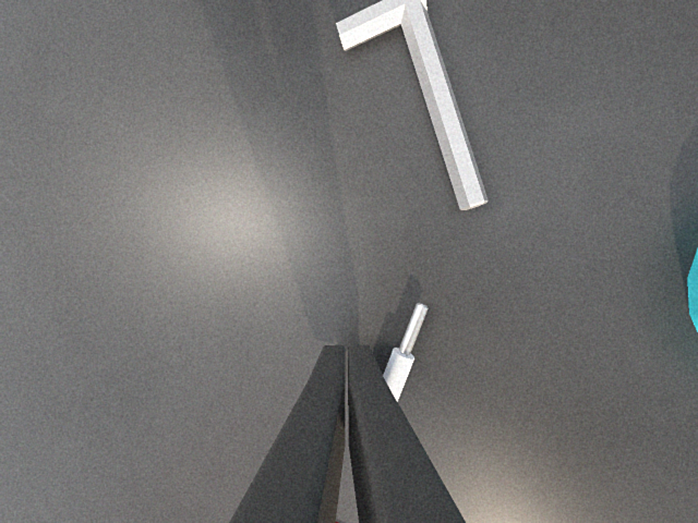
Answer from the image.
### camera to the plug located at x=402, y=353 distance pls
The plug located at x=402, y=353 sits about 9.4 centimeters away.

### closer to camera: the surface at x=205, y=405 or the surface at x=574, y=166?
The nearer one is the surface at x=574, y=166.

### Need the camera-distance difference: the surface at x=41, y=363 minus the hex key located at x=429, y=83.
Approximately 4.5 centimeters.

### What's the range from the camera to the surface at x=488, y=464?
Maybe 9.5 centimeters.

